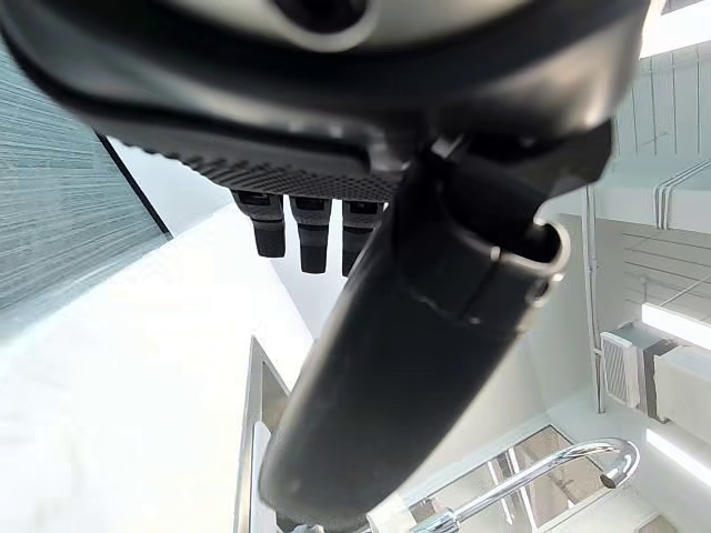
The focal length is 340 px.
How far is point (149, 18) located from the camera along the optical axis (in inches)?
1.55

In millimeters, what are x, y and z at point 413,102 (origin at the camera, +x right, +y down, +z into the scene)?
(6, -24, 46)

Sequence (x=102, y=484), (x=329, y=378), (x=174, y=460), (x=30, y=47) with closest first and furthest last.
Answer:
(x=30, y=47) → (x=329, y=378) → (x=102, y=484) → (x=174, y=460)

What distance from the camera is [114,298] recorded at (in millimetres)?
209

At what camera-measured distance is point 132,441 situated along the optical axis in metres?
0.163

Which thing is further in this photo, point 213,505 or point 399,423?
point 213,505

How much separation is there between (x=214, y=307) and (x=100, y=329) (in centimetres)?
18.5

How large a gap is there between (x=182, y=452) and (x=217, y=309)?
19.6 centimetres

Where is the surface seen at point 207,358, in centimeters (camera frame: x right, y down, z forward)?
(-13.7, 6.8, 28.6)

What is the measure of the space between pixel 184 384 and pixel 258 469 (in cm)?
8.4

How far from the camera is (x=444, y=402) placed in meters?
0.064

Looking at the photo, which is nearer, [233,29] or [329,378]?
[233,29]

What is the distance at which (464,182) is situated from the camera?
0.054 metres

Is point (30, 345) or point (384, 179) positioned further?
point (30, 345)

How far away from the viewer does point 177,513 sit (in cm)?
16.7

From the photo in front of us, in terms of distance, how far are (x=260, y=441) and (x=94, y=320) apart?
6.26 inches

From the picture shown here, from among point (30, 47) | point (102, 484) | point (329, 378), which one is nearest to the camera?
point (30, 47)

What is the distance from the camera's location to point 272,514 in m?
0.238

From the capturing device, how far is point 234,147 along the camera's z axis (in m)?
0.053

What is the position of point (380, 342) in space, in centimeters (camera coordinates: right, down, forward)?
(0.2, 1.2, 6.0)

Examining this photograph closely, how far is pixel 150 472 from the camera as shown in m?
0.164

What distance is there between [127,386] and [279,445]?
5.80 inches

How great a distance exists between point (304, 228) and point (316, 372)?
83mm
